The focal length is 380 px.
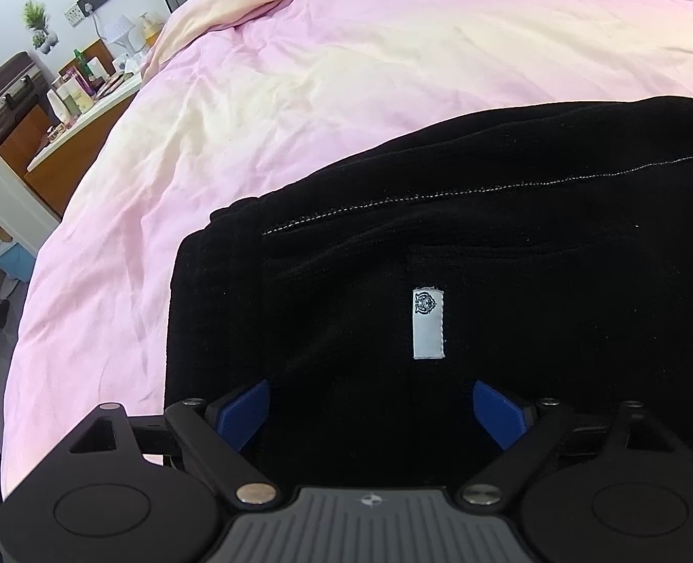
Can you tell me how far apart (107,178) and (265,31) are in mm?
370

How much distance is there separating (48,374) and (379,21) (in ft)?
1.76

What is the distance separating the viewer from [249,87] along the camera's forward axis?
413 mm

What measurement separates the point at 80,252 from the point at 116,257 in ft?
0.17

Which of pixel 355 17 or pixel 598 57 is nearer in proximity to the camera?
pixel 598 57

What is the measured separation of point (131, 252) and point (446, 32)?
0.40m

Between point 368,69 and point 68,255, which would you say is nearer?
point 68,255

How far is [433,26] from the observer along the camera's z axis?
1.231 feet

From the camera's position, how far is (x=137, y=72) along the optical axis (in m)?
0.94

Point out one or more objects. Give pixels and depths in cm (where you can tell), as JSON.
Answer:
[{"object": "white label", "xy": [429, 322]}, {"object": "cluttered counter", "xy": [85, 87], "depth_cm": 94.4}, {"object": "blue bin", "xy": [9, 261]}, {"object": "pink bedcover", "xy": [368, 75], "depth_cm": 34.3}]

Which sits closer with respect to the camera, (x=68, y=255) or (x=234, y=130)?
(x=68, y=255)

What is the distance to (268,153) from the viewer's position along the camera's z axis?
1.049 feet

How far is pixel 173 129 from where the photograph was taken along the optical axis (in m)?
0.40

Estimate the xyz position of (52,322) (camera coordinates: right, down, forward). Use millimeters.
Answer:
(-260, 34, 262)

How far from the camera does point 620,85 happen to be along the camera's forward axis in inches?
9.89

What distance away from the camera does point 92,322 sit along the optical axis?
26.1 centimetres

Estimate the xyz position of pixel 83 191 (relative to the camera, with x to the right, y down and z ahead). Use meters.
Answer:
(-0.317, -0.109, 0.371)

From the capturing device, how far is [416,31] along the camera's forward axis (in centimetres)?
37.8
